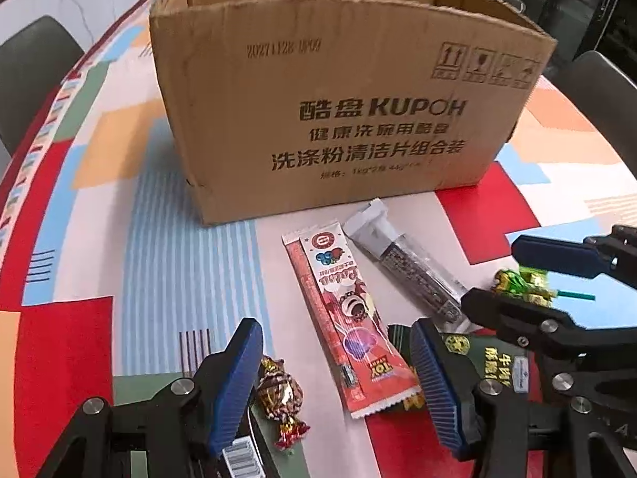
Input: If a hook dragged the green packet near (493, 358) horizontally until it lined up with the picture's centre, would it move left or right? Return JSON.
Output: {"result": "left"}
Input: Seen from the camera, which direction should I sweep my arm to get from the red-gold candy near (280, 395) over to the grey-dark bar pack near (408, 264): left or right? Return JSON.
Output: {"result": "right"}
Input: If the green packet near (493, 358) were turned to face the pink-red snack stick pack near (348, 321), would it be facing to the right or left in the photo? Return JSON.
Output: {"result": "left"}
